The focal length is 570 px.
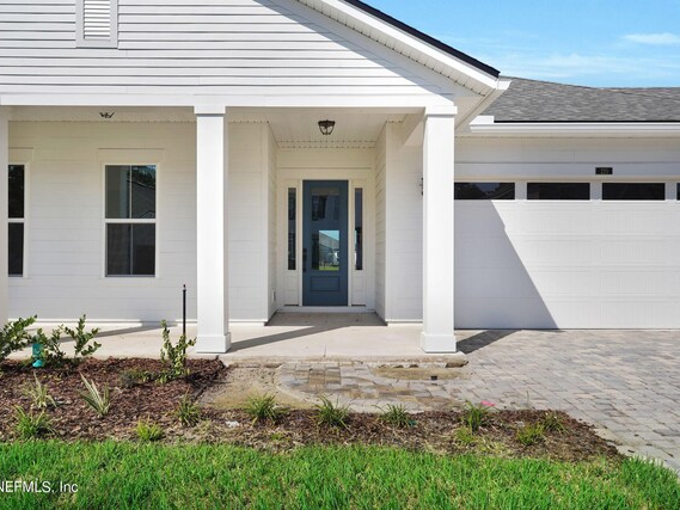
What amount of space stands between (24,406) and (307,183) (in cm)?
767

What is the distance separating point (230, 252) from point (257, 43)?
12.4 feet

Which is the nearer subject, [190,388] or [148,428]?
[148,428]

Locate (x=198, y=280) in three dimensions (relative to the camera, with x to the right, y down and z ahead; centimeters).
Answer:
(-177, 31, 715)

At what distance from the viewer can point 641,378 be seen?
6.25 metres

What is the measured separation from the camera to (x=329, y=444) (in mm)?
3974

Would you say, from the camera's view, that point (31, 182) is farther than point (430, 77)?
Yes

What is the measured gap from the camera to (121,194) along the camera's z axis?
9.77 metres

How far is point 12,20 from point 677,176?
34.1 ft

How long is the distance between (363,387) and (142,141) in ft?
20.6

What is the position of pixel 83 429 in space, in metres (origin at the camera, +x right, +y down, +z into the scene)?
(-1.93, 1.31, 4.26)

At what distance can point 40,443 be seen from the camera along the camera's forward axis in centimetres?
384

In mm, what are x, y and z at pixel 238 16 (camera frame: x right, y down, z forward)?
(-1265, -2974, 7109)

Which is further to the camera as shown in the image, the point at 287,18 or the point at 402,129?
the point at 402,129

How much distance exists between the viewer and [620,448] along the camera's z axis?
4.02 m

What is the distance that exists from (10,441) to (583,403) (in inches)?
184

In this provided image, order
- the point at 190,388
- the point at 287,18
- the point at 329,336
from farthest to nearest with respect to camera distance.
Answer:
the point at 329,336, the point at 287,18, the point at 190,388

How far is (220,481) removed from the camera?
3.25 m

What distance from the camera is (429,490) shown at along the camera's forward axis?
3133 mm

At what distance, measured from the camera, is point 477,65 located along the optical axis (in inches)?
271

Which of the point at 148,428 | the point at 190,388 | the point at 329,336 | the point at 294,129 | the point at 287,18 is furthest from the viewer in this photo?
the point at 294,129

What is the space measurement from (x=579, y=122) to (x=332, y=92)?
15.5ft

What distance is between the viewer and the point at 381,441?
406 cm
